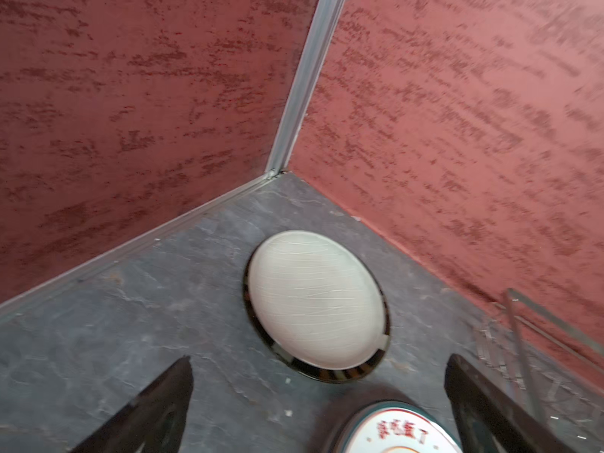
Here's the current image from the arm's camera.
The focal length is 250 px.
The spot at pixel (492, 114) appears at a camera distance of 405 mm.
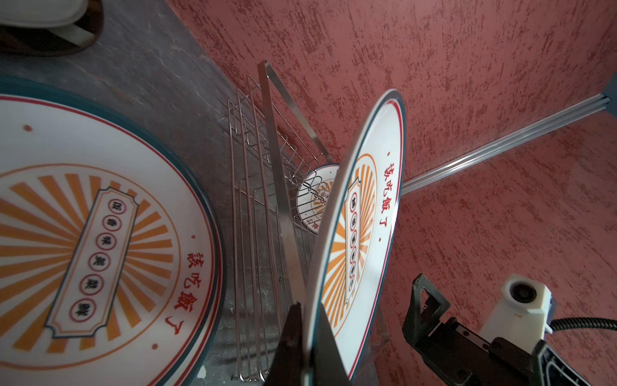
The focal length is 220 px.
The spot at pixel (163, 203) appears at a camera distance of 188 mm.
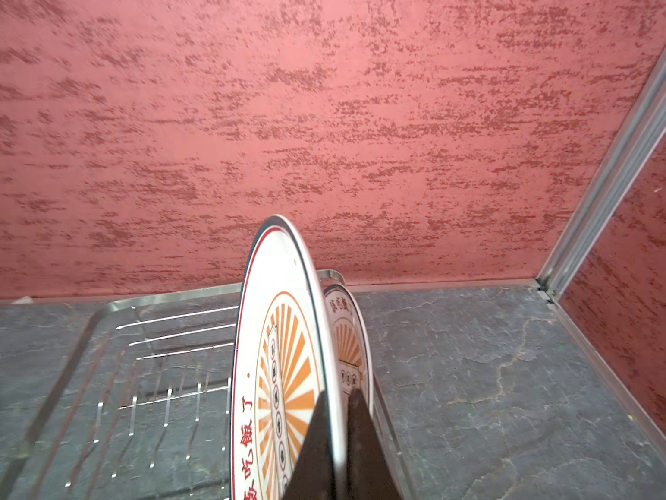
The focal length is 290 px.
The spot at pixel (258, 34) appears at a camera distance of 309 mm.
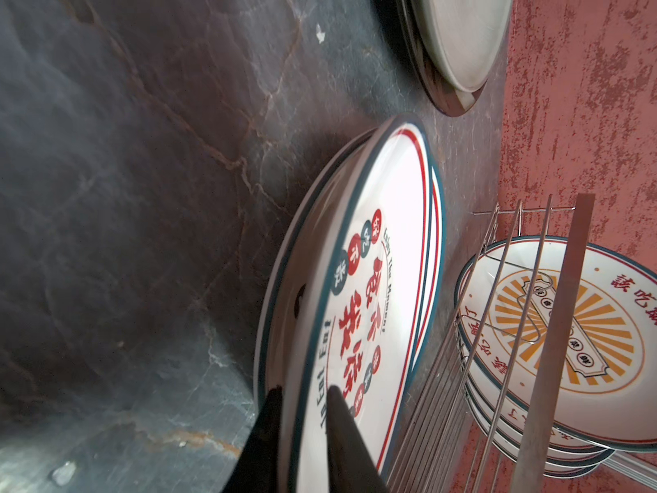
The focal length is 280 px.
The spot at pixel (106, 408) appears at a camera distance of 84 mm.
